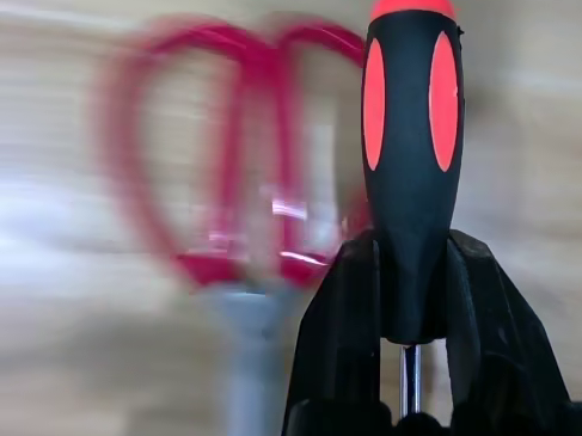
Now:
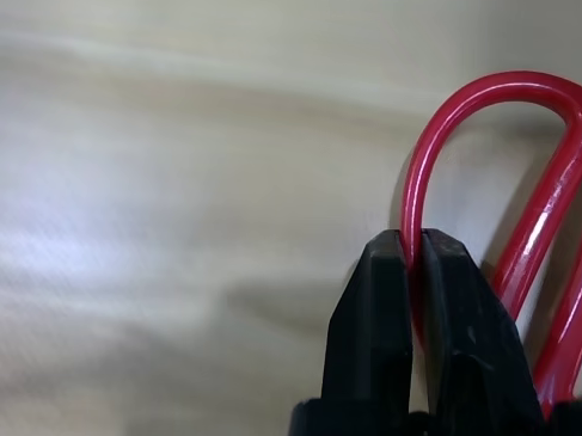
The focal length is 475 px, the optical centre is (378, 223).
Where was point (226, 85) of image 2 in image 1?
out of view
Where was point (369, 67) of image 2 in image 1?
[121, 5]
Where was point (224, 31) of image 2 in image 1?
out of view
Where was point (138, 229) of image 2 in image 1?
out of view
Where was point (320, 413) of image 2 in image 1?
on the gripper
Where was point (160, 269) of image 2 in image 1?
out of view
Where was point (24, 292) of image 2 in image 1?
out of view
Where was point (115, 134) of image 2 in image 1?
out of view
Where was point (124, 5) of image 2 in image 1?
out of view
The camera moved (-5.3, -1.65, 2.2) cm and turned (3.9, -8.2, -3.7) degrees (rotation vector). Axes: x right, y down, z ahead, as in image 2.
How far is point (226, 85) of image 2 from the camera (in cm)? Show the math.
In image 1: out of view, so can't triangulate
Estimated depth ~ 14.3 cm
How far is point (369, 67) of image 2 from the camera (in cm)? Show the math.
In image 1: (121, 5)
Lens distortion: small
With the camera's turn undone = (121, 5) rotated by (-3.9, 8.2, 3.7) degrees = (221, 42)
Shift in x = 221 - 369 = -148 px
Pixels from centre = 221 - 378 = -157 px
Depth = (focal length * move right - pixels from centre * move ahead) / shift = (475 * (-5.3) - (-157) * 2.2) / (-148) = (-2517.5 - (-345.4)) / (-148) = -2172.1 / (-148) = 14.7 cm
